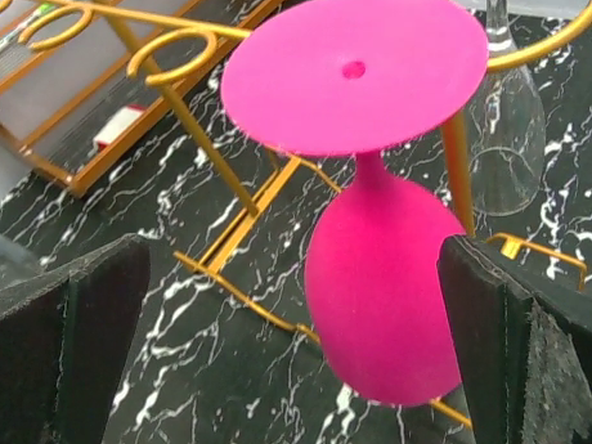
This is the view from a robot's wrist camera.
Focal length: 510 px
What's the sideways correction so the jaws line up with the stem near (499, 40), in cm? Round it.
9 cm to the right
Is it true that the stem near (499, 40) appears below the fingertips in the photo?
no
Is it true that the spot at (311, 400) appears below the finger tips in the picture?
yes
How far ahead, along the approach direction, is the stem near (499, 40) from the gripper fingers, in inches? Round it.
roughly 5 in
